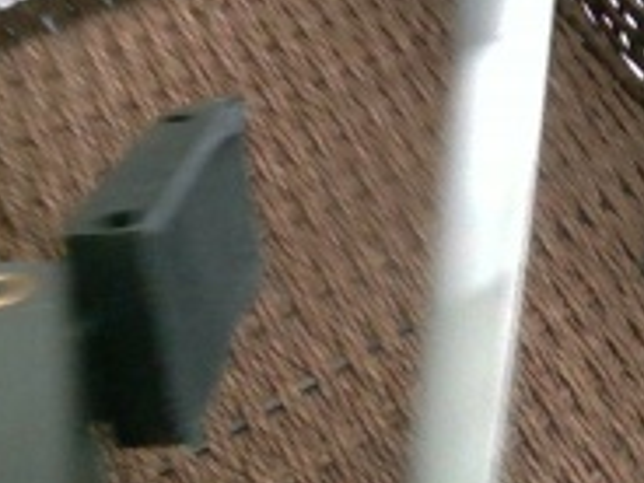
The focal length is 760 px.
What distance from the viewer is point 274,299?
25.2 cm

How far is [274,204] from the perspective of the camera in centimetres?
26.8

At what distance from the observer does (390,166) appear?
27.7 centimetres

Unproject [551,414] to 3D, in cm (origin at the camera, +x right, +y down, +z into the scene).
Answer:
(7.3, 5.5, 23.5)

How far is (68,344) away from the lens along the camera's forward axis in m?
0.074

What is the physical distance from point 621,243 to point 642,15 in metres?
0.088

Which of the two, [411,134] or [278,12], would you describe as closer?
[411,134]

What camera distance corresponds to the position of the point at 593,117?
0.951ft

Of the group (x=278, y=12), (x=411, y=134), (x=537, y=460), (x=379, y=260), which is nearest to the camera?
(x=537, y=460)

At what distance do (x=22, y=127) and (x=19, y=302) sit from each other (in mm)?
218

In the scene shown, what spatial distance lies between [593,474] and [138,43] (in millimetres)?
224

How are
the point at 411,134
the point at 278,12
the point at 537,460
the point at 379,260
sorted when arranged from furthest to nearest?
the point at 278,12 → the point at 411,134 → the point at 379,260 → the point at 537,460

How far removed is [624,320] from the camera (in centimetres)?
25.1

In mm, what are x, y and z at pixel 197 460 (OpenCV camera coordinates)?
(-35, 64, 229)

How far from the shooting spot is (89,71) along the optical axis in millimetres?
292

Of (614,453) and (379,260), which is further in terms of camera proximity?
(379,260)

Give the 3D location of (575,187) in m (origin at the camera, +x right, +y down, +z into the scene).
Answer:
(0.095, -0.020, 0.275)

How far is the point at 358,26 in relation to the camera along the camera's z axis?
30.6cm

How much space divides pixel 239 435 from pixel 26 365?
0.168 meters

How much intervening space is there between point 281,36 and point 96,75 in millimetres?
71

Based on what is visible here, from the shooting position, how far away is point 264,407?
0.236 m

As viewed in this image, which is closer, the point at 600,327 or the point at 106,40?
the point at 600,327

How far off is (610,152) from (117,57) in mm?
191
